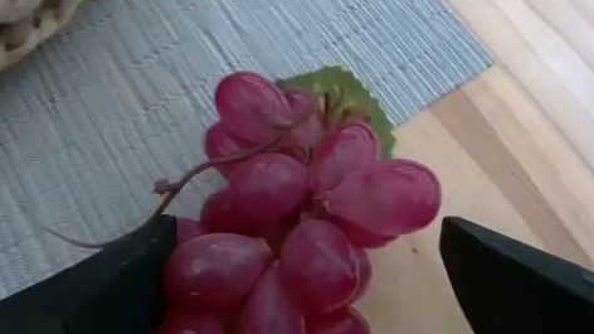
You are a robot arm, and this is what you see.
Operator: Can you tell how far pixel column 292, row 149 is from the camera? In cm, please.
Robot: Roughly 11.2 centimeters
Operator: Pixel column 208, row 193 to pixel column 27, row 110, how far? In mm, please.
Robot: Roughly 68 millimeters
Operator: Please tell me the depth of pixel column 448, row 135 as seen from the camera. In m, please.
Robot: Roughly 0.156 meters
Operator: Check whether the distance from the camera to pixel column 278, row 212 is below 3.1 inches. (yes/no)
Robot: No
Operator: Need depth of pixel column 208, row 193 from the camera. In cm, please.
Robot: Roughly 13.3 centimeters
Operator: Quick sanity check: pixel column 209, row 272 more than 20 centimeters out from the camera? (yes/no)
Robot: No
